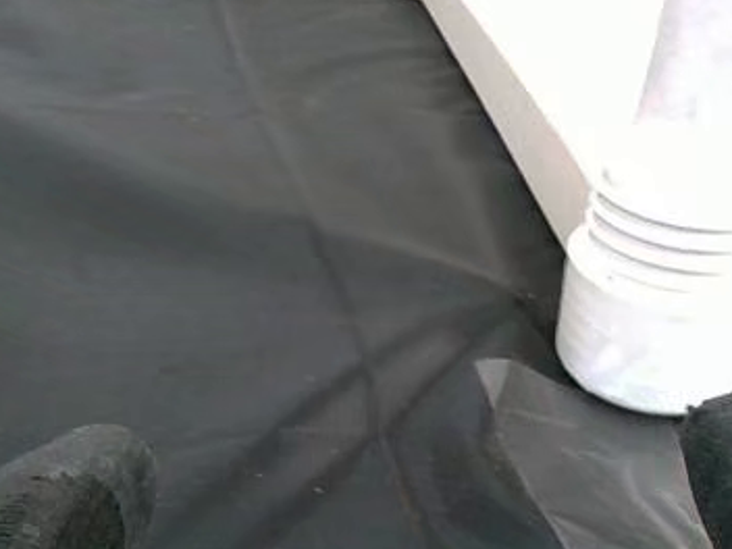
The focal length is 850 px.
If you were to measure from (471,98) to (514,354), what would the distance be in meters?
0.22

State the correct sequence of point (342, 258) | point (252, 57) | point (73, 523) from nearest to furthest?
point (73, 523)
point (342, 258)
point (252, 57)

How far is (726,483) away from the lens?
8.8cm

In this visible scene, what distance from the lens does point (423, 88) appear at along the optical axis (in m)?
0.45

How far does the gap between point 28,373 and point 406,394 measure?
11.1 cm

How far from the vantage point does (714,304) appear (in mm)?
200

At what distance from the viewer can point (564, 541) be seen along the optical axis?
195 mm

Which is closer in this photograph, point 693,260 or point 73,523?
point 73,523

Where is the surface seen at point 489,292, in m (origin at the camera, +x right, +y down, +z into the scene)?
(0.041, 0.006, 0.284)

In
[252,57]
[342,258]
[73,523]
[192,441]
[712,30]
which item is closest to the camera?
[73,523]

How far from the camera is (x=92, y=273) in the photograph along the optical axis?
0.960 ft

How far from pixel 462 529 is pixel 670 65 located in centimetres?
11.5

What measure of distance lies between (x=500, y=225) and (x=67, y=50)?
0.29m

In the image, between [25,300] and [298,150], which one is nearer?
[25,300]

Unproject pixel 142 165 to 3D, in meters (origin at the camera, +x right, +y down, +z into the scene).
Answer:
(-0.093, -0.045, 0.360)

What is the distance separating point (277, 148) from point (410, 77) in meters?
0.12

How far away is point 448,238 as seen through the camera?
1.033 feet

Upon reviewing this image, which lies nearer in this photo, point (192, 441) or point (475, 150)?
point (192, 441)

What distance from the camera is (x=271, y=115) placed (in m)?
0.41

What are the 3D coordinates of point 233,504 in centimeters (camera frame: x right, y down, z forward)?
(-3.3, 5.8, 20.8)

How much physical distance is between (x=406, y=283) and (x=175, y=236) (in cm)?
8.9

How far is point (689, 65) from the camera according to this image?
184 mm

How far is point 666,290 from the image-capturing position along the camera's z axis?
201 millimetres
